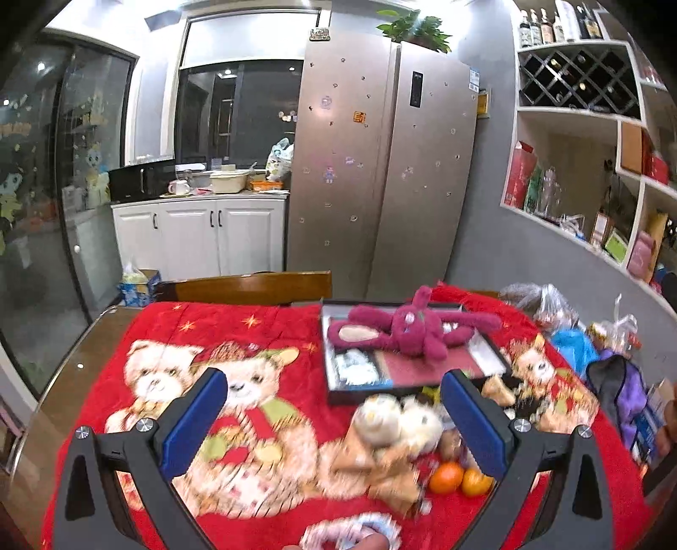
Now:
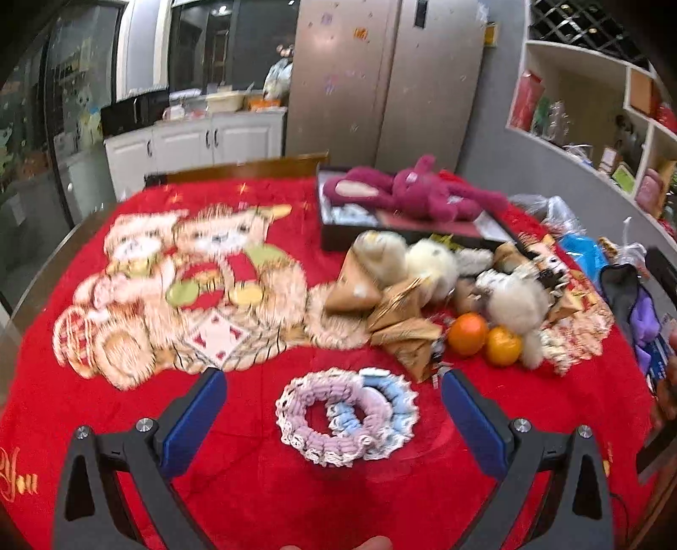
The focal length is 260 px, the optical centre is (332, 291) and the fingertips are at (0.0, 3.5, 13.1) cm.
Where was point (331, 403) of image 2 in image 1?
[339, 541]
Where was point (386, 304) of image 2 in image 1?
[380, 468]
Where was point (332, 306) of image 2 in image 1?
[338, 466]
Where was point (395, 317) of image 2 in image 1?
[387, 475]
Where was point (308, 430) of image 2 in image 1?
out of view
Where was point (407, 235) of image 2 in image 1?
[401, 392]
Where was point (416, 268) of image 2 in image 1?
[406, 433]
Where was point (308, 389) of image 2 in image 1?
[322, 533]
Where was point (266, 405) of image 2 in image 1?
[292, 541]
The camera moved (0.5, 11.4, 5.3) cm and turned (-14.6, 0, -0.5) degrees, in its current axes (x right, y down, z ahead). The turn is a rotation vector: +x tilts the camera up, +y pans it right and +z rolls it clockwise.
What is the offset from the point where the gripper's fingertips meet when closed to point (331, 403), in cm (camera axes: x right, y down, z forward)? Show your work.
In image 1: (339, 541)
Lens distortion: too large to triangulate
Depth ≈ 16.3 cm
Right of the camera ≈ -0.1 cm
Down from the camera ≈ 7.5 cm
Offset = (right, down, depth) - fingertips = (-0.1, 7.5, 16.3) - (0.0, 3.5, 13.1) = (-0.1, 4.0, 3.2) cm
Is that point where the fingertips would close? no
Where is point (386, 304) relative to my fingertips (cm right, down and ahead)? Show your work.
In image 1: (380, 468)
Lens distortion: too large to triangulate
Depth ≈ 21.2 cm
Right of the camera = (x - centre x) * depth / focal length = (386 - 332) * 21.2 / 260 = 4.4 cm
Down from the camera = (y - centre y) * depth / focal length = (304 - 291) * 21.2 / 260 = 1.1 cm
Offset = (right, down, depth) - fingertips = (4.4, 1.1, 21.2) - (0.0, 3.5, 13.1) = (4.4, -2.4, 8.1) cm
Is that point where the fingertips would close? no
